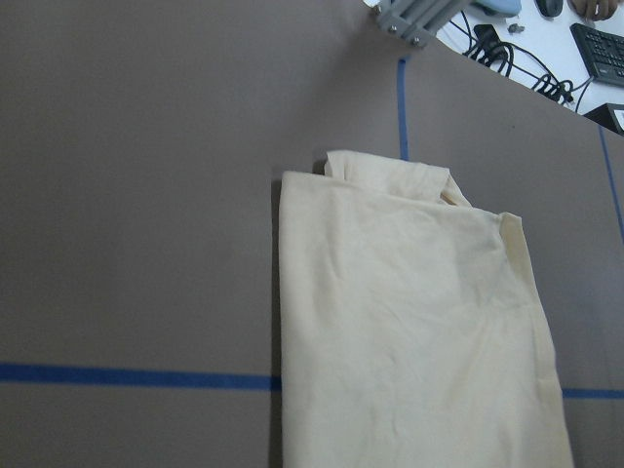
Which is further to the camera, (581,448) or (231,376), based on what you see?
(581,448)

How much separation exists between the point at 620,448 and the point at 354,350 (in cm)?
37.2

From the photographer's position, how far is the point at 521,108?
0.597 metres

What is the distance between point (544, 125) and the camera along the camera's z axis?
0.616 metres

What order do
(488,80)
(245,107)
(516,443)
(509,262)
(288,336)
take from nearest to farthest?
(288,336) < (245,107) < (516,443) < (509,262) < (488,80)

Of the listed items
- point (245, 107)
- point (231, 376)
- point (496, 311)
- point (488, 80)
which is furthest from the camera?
point (488, 80)

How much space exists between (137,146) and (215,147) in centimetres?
5.7

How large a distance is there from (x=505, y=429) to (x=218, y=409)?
270mm

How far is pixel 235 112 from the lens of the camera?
0.366 metres

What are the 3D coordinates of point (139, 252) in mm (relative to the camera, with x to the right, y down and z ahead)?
(-112, 10, 294)

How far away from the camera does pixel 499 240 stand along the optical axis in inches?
19.40

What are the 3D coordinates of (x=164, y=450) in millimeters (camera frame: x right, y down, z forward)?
(-87, 126, 266)

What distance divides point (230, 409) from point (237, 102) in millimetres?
234

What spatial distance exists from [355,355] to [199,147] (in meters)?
0.195

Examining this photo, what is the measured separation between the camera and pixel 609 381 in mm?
519

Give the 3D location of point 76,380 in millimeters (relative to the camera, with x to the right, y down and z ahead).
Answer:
(-133, 81, 255)

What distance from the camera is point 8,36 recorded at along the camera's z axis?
11.50 inches

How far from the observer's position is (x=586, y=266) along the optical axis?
567mm

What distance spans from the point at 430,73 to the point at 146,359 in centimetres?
42.5

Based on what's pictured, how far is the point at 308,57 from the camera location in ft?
1.398

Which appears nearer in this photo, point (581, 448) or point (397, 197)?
point (397, 197)

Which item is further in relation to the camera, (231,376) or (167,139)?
(167,139)

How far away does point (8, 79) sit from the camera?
28.4cm
